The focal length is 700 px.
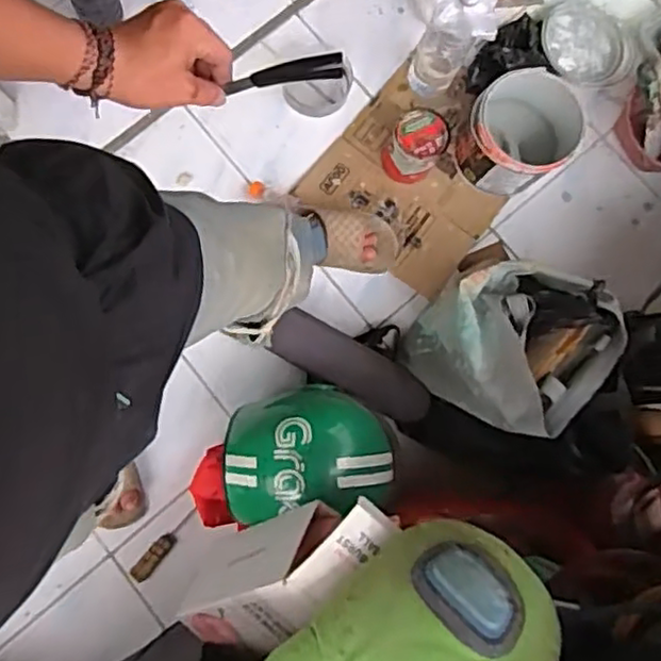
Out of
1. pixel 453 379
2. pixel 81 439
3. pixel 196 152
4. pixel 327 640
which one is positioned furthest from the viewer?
pixel 196 152

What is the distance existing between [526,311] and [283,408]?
40.0cm

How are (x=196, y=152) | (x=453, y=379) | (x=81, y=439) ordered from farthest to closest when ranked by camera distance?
1. (x=196, y=152)
2. (x=453, y=379)
3. (x=81, y=439)

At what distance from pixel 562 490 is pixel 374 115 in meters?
0.73

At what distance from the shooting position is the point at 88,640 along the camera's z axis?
1.21 metres

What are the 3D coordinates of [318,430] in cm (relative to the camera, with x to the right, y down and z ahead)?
(-2.2, 14.3, 108.8)

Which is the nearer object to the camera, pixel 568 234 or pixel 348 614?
pixel 348 614

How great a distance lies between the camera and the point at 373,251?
122.6cm

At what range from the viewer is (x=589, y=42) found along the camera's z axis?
4.561 ft

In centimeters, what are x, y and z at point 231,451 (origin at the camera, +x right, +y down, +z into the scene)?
(-15.6, 18.0, 110.7)

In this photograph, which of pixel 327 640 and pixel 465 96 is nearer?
pixel 327 640

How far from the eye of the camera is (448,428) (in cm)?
125.1

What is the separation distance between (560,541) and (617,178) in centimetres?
74.0

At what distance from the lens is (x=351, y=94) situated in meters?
1.32

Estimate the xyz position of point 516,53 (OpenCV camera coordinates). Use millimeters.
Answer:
(355, -537, 1323)

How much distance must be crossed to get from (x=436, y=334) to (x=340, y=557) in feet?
1.48

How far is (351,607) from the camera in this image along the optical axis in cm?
85.0

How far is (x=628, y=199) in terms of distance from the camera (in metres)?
1.41

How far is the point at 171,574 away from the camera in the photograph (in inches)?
48.41

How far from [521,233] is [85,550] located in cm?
98.1

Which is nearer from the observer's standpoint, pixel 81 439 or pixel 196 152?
pixel 81 439

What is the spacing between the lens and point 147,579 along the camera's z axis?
4.041 ft

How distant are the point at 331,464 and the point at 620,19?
3.568 ft
